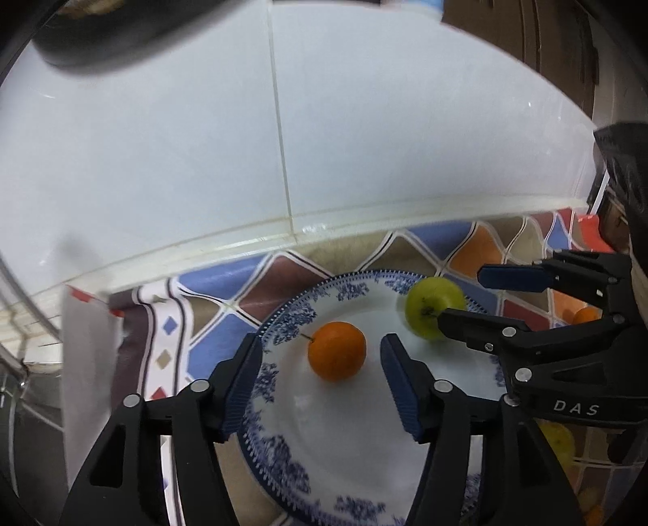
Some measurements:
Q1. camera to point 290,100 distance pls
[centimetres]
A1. The depth of point 290,100 is 14.6 cm.

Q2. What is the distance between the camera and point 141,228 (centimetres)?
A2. The distance between the lens and point 141,228 is 17.7 cm.

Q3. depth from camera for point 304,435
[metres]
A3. Measured from the camera, point 304,435 is 0.135 m away.

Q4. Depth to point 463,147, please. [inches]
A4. Point 463,147 lies at roughly 7.8 in from the camera.

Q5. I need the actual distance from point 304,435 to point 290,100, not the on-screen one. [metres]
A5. The vector from point 304,435 to point 290,100 has a length of 0.228 m.

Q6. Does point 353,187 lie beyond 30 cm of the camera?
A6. no

